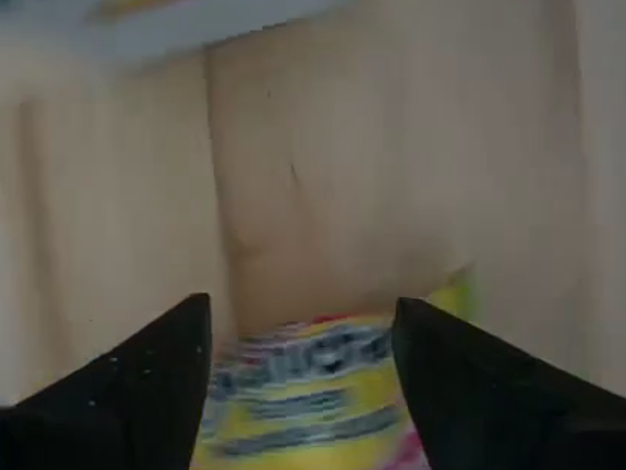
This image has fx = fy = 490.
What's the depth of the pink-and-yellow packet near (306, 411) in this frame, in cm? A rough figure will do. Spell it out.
Seventeen centimetres.
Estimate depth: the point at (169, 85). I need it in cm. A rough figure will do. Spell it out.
Nineteen centimetres.
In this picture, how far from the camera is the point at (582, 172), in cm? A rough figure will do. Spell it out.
Twenty centimetres.
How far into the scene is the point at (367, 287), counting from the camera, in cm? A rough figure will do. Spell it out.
Twenty centimetres.
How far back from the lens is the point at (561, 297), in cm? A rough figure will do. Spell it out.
Twenty centimetres.
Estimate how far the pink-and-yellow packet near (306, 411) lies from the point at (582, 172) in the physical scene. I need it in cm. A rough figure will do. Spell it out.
Fourteen centimetres.
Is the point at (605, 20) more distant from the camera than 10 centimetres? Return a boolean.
True
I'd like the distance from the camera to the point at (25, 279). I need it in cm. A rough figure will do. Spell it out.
Twenty centimetres.
